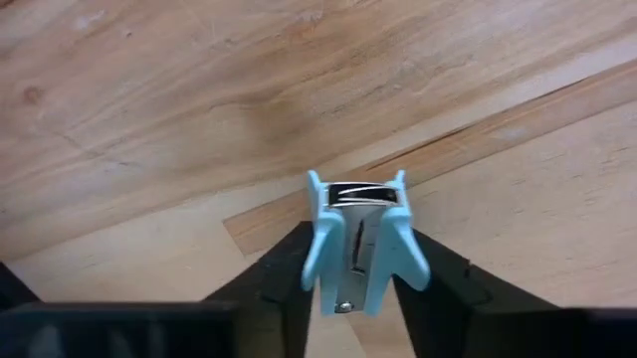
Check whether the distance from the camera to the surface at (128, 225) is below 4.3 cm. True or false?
false
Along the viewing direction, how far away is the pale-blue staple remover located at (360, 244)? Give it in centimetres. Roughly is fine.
9 cm, roughly.
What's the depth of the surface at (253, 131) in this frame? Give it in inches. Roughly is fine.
About 4 in.
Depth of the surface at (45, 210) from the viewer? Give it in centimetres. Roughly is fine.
Roughly 10 cm.
